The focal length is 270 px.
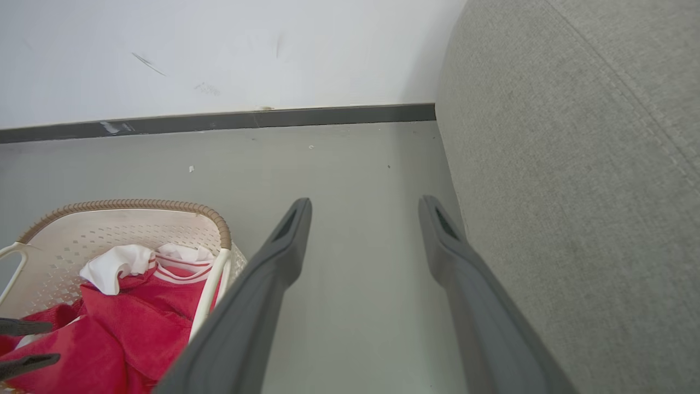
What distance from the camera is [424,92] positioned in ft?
1.729

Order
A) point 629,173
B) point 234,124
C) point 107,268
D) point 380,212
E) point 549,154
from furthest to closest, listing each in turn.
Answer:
point 234,124
point 380,212
point 107,268
point 549,154
point 629,173

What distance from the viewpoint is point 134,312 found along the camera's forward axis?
32.1cm

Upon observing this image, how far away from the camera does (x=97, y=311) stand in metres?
0.306

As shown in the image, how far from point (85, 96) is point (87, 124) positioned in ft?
0.307

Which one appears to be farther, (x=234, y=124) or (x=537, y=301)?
(x=234, y=124)

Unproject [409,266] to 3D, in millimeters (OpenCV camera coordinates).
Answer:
(94, 114, 422)

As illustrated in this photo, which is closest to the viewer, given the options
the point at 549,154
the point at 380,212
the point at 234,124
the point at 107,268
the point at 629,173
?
the point at 629,173

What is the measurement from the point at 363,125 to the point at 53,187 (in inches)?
26.93

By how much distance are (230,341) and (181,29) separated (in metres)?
0.533

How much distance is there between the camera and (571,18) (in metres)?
0.176

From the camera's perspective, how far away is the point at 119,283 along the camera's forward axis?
0.337m

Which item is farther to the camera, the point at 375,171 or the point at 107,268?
the point at 375,171

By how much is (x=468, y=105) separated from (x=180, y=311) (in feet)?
1.456

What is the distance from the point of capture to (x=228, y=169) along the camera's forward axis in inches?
21.54

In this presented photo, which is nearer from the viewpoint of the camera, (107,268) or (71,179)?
(107,268)

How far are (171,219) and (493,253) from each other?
0.374 metres

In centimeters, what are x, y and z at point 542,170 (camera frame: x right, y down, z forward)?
(13.2, -1.6, 18.2)

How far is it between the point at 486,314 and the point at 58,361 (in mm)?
417

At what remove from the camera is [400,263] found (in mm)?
424

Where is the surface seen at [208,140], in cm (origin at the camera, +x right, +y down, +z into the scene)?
(-31.4, -11.8, 59.5)

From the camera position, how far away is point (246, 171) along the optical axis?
0.541 meters

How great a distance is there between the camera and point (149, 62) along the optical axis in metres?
0.473
